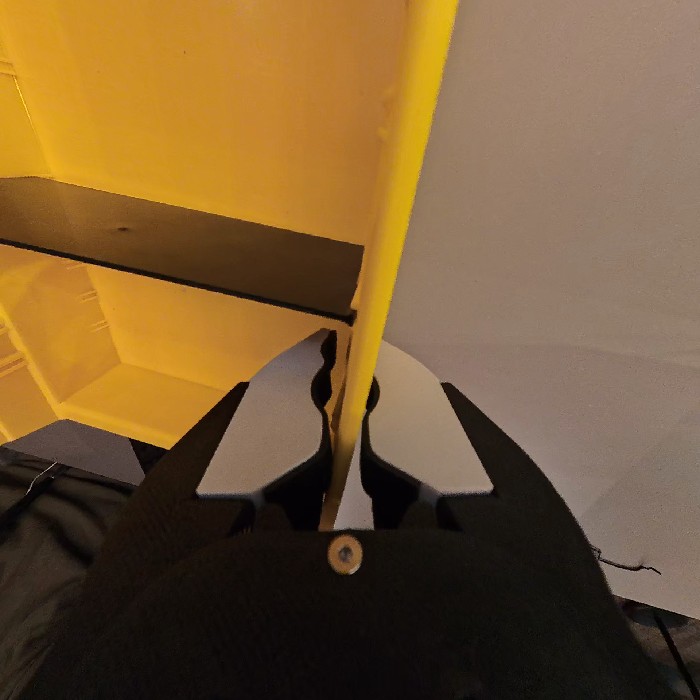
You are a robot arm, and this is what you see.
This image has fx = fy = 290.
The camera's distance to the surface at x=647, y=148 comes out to 10.9cm.
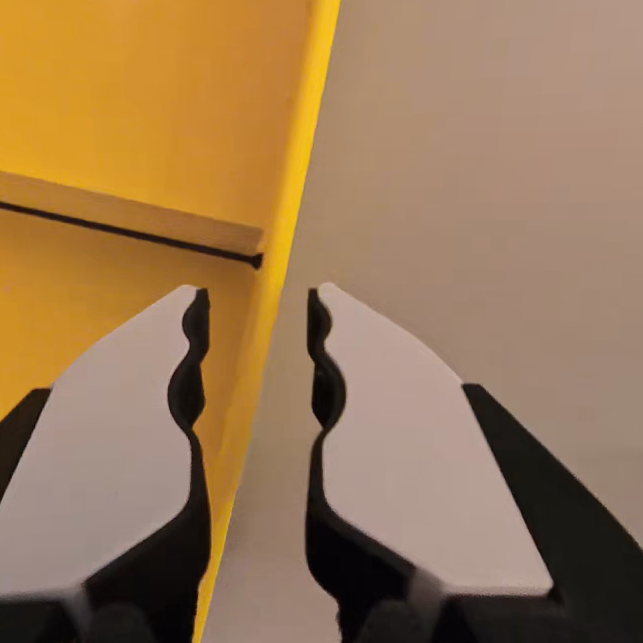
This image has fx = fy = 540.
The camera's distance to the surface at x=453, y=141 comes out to 21.2cm.
